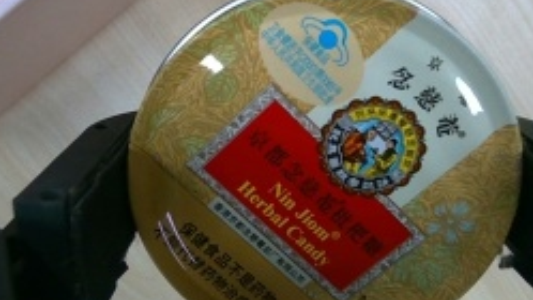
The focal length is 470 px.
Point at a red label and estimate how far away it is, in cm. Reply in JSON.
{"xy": [337, 226], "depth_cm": 7.3}
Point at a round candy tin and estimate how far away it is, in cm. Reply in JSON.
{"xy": [326, 138], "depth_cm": 7.0}
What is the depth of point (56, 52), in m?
0.191
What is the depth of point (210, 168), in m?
0.072
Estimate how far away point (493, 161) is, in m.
0.072
